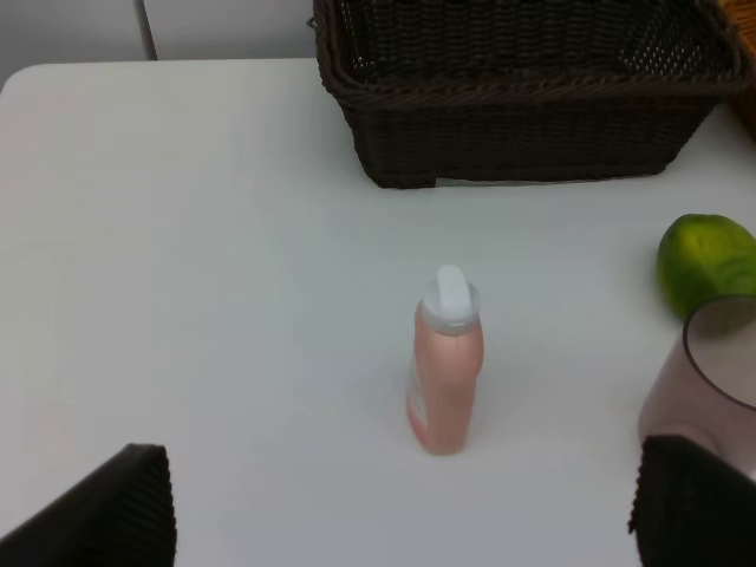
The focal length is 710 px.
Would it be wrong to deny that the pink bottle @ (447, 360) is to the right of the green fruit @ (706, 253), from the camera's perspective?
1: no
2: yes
1
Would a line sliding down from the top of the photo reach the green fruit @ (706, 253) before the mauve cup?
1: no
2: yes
2
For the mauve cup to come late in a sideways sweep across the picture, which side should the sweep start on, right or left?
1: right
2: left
2
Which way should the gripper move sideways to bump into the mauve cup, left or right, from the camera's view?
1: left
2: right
2
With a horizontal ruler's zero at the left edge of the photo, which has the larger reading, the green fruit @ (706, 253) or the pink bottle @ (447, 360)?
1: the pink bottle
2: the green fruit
2
